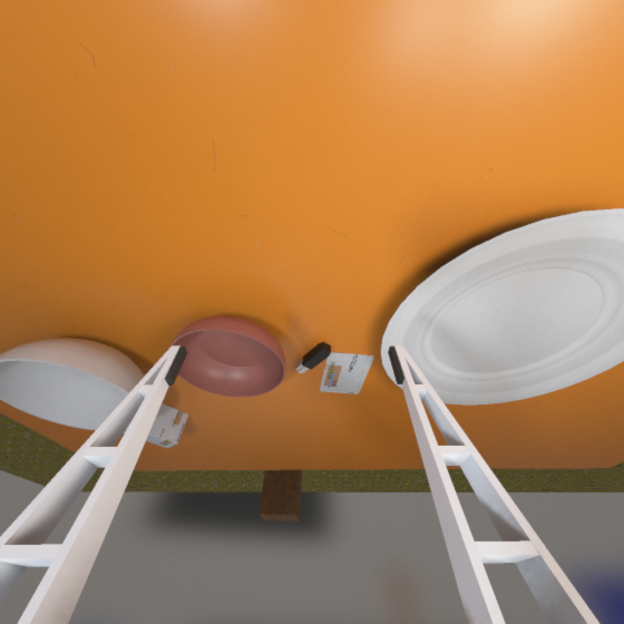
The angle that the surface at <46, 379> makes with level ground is 52 degrees.
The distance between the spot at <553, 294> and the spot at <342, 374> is 8.8 inches.
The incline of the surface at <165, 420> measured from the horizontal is 90 degrees.
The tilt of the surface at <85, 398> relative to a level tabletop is 55 degrees.
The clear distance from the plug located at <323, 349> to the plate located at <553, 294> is 2.0 inches.
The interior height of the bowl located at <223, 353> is 1.2 inches.
